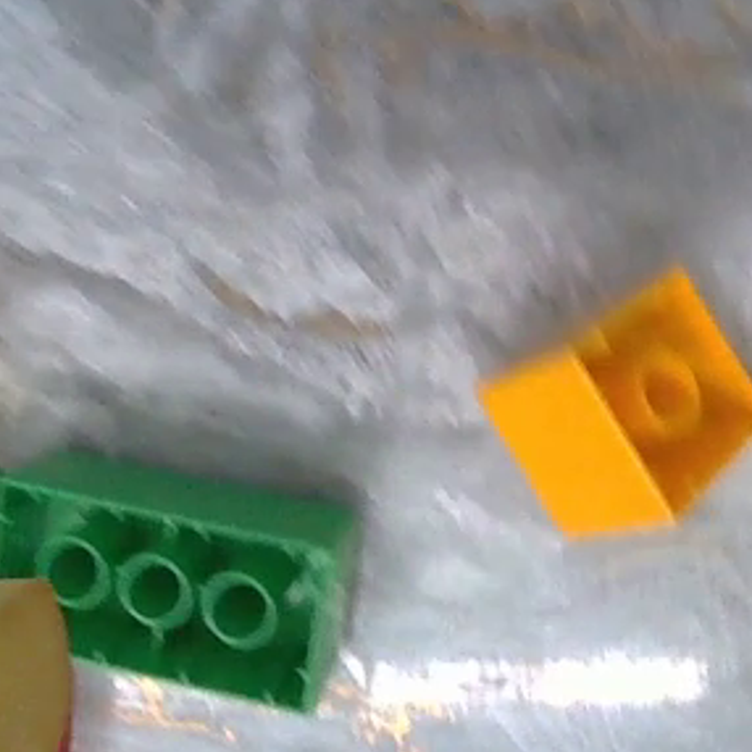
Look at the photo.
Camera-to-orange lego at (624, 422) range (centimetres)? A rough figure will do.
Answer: 17 centimeters
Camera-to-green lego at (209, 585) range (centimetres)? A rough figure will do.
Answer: 18 centimeters
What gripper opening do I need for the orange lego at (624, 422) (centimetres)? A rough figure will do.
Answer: 4 centimeters
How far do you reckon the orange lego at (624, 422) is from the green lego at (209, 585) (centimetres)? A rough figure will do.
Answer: 8 centimeters
